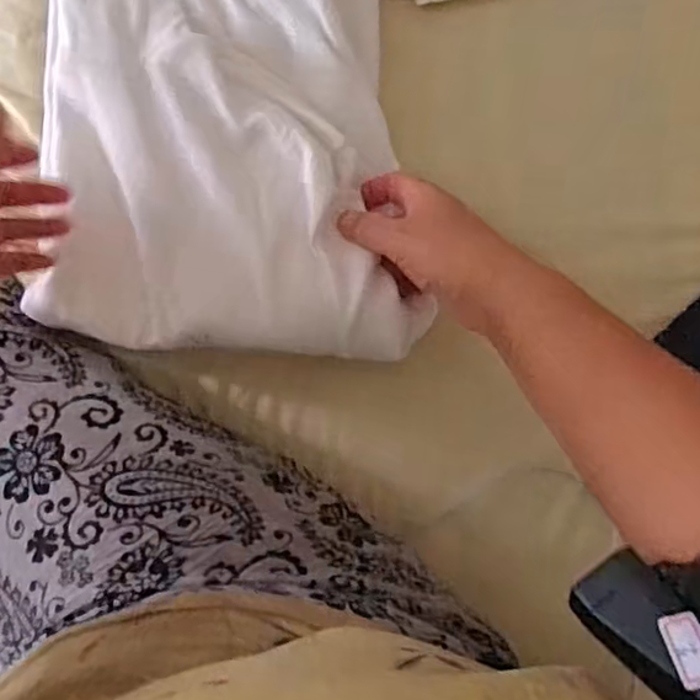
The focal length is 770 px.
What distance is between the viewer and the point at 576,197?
0.56 m

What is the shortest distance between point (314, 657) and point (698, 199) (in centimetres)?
45.4

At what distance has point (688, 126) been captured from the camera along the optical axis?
1.845 ft

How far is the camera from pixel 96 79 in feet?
1.53

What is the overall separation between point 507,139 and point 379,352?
8.00 inches

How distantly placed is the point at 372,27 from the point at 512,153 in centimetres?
13.7

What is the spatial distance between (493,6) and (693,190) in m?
0.19

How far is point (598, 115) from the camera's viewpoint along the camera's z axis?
0.56m

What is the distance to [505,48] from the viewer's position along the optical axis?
1.822ft

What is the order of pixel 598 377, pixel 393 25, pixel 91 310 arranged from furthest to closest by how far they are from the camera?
pixel 393 25 → pixel 91 310 → pixel 598 377

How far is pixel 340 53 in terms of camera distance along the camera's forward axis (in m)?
0.49

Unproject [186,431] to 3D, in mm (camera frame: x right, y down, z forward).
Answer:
(-93, 44, 429)

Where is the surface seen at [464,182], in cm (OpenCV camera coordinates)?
(8.0, -12.2, 55.0)

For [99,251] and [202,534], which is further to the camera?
[99,251]

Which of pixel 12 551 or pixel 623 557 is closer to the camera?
pixel 623 557

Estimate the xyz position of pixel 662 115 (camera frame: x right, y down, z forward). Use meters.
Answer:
(0.224, -0.172, 0.560)

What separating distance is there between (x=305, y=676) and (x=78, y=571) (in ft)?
0.64

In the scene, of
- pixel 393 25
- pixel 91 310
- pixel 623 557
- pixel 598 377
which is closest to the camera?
pixel 623 557

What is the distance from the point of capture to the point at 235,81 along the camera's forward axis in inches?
19.42

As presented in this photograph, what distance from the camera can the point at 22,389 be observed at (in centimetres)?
41.6

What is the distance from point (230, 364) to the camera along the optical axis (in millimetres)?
509

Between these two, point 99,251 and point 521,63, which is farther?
point 521,63

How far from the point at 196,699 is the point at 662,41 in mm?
543
